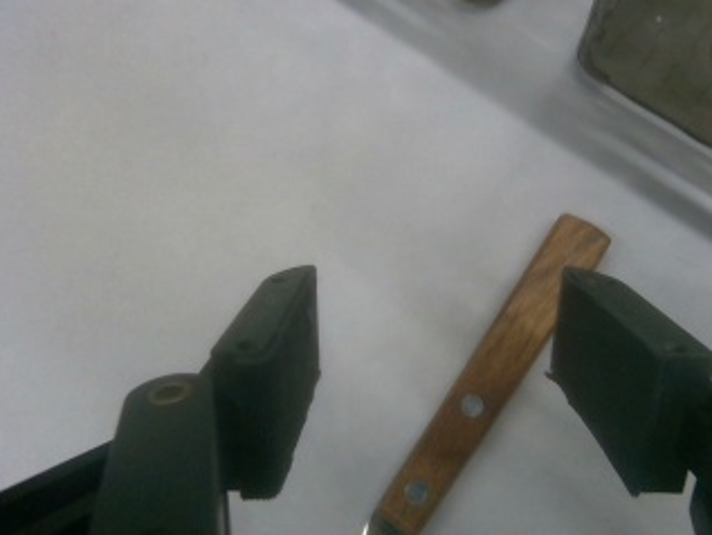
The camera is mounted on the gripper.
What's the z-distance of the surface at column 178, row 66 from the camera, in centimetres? 18.5 cm.
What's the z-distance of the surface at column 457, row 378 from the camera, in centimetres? 14.3 cm.
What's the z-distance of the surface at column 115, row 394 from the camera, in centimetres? 16.3 cm.
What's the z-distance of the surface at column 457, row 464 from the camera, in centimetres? 12.7 cm.
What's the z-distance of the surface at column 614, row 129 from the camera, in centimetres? 14.8 cm.
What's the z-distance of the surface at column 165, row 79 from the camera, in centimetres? 18.5 cm.
